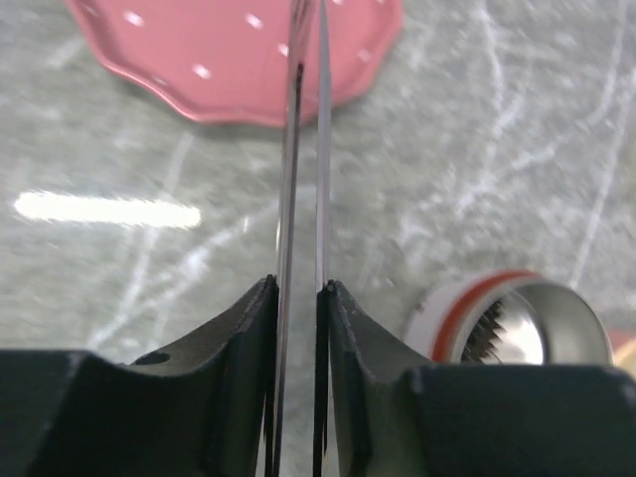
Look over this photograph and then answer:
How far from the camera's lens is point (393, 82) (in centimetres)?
26.1

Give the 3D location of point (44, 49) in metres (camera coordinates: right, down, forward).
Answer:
(-0.147, -0.103, 0.207)

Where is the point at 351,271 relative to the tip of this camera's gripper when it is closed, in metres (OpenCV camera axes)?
(0.028, 0.002, 0.096)

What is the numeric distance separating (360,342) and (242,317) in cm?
3.3

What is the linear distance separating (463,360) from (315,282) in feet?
0.308

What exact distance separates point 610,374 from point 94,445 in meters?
0.048

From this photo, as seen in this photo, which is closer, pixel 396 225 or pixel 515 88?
pixel 396 225

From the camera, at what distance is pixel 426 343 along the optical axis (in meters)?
0.219

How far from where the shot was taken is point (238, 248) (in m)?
0.228

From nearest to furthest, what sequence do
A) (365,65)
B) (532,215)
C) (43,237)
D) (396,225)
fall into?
(43,237) → (365,65) → (396,225) → (532,215)

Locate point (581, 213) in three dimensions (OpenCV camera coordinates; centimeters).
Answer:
(20.5, -2.2, 29.7)

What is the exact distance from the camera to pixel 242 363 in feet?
0.284

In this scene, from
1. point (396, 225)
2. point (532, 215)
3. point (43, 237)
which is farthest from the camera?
point (532, 215)

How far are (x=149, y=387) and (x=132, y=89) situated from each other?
0.219 metres

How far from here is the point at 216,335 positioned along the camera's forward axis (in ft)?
0.295

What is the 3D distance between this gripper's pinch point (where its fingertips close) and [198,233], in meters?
0.099

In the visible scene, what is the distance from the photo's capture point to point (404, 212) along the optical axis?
0.258 meters

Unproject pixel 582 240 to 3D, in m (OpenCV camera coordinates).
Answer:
(0.205, 0.000, 0.296)

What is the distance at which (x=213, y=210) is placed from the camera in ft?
0.740

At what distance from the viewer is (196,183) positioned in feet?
0.735

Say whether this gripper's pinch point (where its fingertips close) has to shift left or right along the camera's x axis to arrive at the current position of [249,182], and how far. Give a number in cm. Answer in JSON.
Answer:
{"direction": "left", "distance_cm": 3.4}

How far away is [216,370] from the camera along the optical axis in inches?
2.64

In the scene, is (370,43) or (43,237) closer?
(43,237)

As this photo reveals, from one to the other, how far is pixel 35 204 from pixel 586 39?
405 millimetres

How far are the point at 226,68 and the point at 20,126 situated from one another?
0.370 ft

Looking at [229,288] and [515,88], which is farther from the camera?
[515,88]

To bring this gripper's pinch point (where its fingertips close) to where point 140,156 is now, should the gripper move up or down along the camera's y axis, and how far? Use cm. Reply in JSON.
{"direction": "up", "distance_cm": 6.5}
